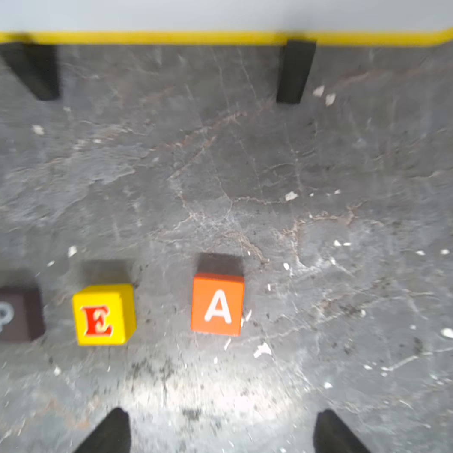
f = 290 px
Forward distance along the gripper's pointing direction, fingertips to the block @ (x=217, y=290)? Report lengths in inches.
3.0 in along the approach axis.
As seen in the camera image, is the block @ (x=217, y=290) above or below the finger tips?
In the camera image, the block @ (x=217, y=290) is above the finger tips.
